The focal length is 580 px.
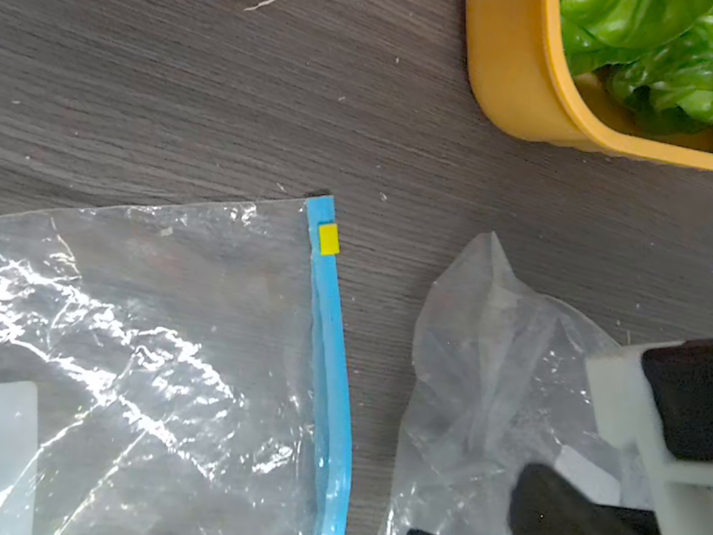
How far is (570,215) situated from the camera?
39.7 cm

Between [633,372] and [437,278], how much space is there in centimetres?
12.7

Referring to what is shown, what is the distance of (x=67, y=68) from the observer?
0.711 ft

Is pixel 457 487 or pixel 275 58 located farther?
pixel 457 487

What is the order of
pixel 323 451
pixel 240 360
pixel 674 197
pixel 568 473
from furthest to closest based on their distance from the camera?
pixel 674 197
pixel 568 473
pixel 323 451
pixel 240 360

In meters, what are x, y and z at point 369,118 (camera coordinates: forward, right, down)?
(0.308, 0.006, -0.074)

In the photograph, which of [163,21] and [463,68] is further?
[463,68]

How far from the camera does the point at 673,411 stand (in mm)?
217

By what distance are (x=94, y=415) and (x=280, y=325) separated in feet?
0.301

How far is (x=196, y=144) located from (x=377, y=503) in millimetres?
189

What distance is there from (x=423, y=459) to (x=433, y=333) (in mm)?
60

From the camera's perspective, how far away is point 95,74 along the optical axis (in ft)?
0.735

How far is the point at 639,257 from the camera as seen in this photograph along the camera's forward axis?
43.4 centimetres

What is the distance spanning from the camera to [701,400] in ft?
0.699

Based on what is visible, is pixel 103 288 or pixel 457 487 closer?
pixel 103 288

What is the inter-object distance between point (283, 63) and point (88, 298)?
139mm

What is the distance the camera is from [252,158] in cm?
27.0

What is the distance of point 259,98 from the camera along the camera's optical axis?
270 millimetres

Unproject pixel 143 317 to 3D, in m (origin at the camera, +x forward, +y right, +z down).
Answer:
(0.243, -0.092, 0.020)

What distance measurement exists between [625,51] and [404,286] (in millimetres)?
166

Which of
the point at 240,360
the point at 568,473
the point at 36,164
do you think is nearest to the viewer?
the point at 36,164

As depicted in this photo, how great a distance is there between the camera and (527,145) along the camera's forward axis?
1.226 feet

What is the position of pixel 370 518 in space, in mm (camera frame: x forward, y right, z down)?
(317, 2, 113)
